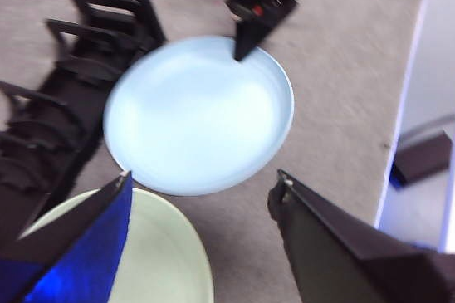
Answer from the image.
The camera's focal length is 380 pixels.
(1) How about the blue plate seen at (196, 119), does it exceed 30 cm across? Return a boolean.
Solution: false
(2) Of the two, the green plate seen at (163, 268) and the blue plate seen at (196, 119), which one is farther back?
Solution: the blue plate
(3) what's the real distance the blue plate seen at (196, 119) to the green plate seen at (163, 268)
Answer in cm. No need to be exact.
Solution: 16 cm
